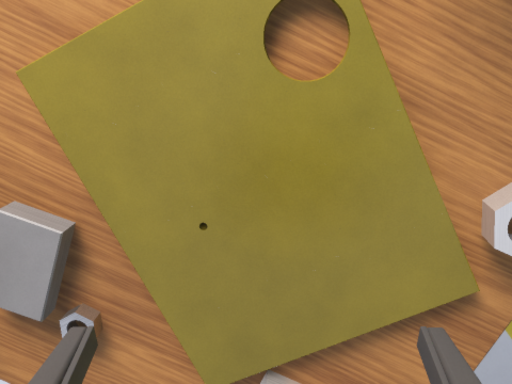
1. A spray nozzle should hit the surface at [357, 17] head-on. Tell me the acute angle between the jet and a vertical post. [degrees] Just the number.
0
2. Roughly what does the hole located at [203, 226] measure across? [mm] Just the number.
4
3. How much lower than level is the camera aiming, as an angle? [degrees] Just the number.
72
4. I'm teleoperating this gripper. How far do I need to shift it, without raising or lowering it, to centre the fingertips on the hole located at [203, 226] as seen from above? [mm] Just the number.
36
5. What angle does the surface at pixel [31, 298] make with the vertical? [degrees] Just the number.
90
